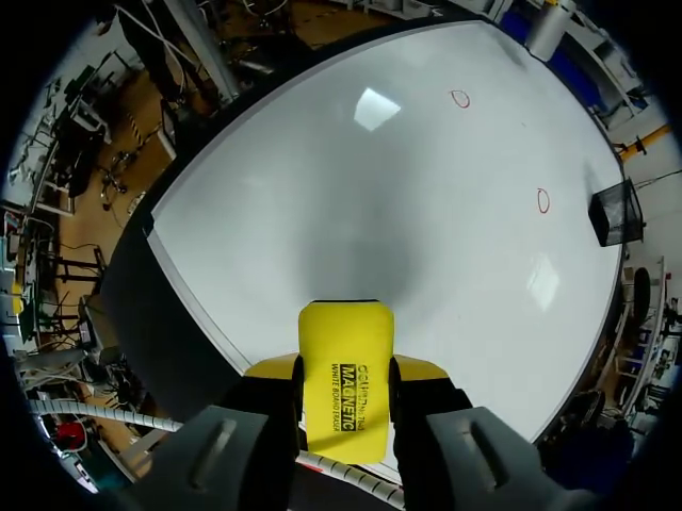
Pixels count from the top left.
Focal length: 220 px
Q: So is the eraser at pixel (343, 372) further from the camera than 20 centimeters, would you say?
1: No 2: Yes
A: 1
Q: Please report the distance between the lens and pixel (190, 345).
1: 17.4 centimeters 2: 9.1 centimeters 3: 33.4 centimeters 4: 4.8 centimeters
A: 1
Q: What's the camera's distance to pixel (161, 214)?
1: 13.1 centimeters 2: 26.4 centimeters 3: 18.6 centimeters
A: 3
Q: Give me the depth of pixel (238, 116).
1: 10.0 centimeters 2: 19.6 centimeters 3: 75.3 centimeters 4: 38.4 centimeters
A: 2
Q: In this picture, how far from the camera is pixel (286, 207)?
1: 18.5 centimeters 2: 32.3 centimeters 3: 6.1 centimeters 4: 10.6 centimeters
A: 1
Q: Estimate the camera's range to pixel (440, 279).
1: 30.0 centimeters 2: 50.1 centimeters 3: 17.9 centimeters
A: 3
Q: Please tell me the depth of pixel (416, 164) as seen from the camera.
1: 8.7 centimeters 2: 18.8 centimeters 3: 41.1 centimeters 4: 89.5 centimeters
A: 2
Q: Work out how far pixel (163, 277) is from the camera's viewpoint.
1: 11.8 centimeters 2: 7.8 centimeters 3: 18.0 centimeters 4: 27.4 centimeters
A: 3
